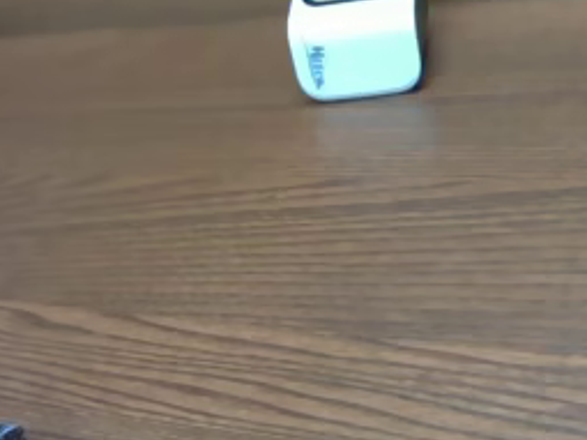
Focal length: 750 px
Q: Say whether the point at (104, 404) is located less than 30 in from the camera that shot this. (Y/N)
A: Y
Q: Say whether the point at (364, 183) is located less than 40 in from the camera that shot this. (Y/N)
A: Y
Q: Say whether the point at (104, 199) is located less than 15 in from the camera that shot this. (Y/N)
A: N
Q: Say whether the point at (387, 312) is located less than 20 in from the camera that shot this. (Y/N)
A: Y
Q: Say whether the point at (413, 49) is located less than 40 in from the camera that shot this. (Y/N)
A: Y
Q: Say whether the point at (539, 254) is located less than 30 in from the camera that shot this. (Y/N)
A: Y
